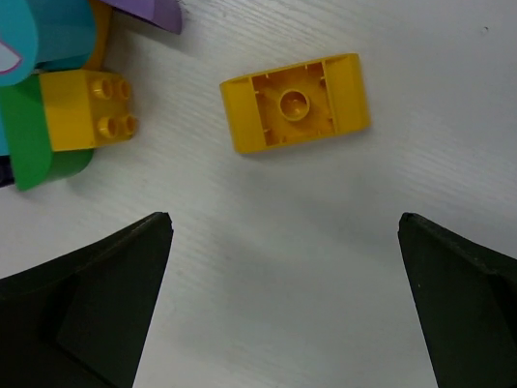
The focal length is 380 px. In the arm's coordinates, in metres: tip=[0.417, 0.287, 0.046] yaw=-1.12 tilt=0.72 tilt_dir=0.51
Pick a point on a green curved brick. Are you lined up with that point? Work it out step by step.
Green curved brick: at (38, 164)
Where the gripper would land if lowered vertically: (287, 201)
Offset right in the picture: about -0.102 m
Offset up in the picture: about 0.022 m
Picture right, in the arm's axes = (cos(yaw), sin(yaw)) = (cos(-1.12), sin(-1.12)) = (0.436, -0.900)
Picture up, in the arm's axes = (-sin(yaw), cos(yaw)) = (0.900, 0.436)
Move = offset right * picture right + offset up * picture up = -0.102 * (0.436, -0.900) + 0.022 * (0.900, 0.436) = (-0.025, 0.101) m
Goal = tip + move = (0.417, 0.287) + (-0.025, 0.101) = (0.392, 0.388) m
Distance to move = sqrt((-0.025)^2 + 0.101^2) = 0.104 m
Lined up (within 0.02 m)? 0.104 >= 0.02, so no
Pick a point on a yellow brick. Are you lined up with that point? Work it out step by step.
Yellow brick: at (85, 102)
Where the gripper would land if lowered vertically: (287, 201)
Offset right in the picture: about -0.078 m
Offset up in the picture: about 0.047 m
Picture right, in the arm's axes = (cos(yaw), sin(yaw)) = (cos(-1.12), sin(-1.12)) = (0.436, -0.900)
Picture up, in the arm's axes = (-sin(yaw), cos(yaw)) = (0.900, 0.436)
Move = offset right * picture right + offset up * picture up = -0.078 * (0.436, -0.900) + 0.047 * (0.900, 0.436) = (0.008, 0.091) m
Goal = tip + move = (0.417, 0.287) + (0.008, 0.091) = (0.425, 0.378) m
Distance to move = sqrt(0.008^2 + 0.091^2) = 0.091 m
Lined up (within 0.02 m)? 0.091 >= 0.02, so no
